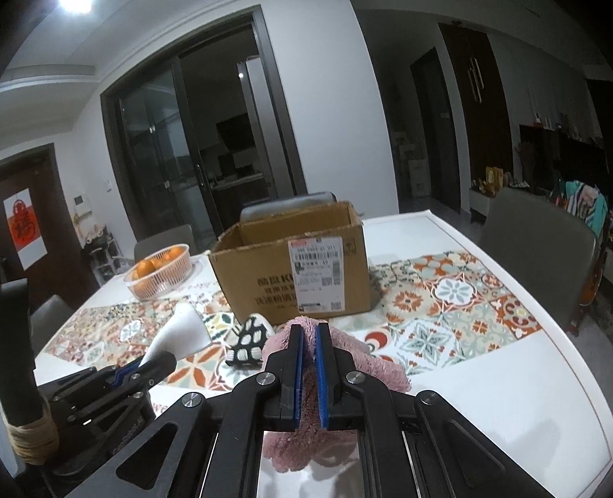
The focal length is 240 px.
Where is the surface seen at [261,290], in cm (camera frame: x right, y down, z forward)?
(-6.9, 6.3, 36.3)

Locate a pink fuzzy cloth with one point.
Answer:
(367, 365)

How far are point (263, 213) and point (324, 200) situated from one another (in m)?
0.219

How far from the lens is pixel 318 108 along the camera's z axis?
4.327 ft

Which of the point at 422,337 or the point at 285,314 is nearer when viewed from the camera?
the point at 422,337

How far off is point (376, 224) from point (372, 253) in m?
0.190

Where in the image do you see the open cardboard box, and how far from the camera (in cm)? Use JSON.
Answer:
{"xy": [293, 271], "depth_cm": 34.5}

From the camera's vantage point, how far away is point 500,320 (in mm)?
266

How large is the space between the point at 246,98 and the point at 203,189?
770mm

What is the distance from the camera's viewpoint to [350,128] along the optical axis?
1.357 meters

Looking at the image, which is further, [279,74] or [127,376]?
[279,74]

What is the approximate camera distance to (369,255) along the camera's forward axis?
21.70 inches

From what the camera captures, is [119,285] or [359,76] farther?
[359,76]

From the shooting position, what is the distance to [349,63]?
46.16 inches

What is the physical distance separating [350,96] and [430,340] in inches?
57.51

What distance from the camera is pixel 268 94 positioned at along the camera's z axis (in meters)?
1.398

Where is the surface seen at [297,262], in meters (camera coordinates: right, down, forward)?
(-0.012, 0.018, 0.338)

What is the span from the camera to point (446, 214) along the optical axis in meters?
2.599

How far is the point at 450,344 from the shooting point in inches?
10.51
